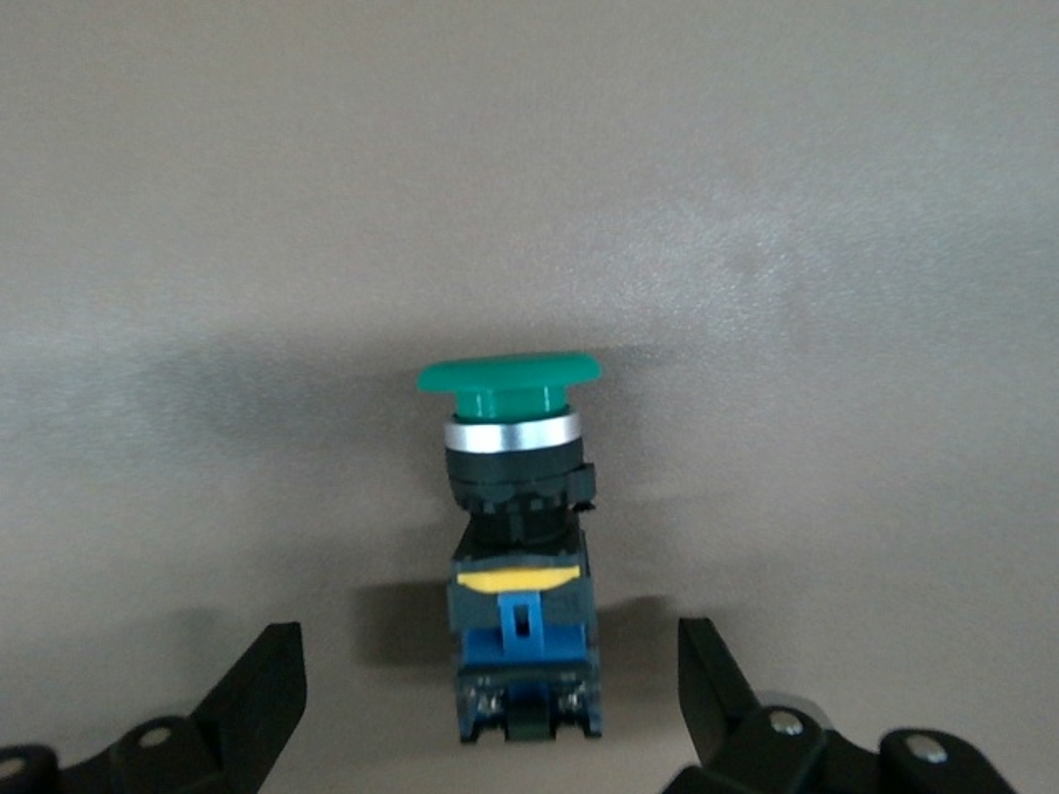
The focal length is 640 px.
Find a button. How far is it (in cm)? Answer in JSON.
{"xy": [518, 553], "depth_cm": 12.7}
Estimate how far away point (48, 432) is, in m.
0.161
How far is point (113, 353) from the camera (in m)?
0.158
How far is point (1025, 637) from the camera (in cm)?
15.8
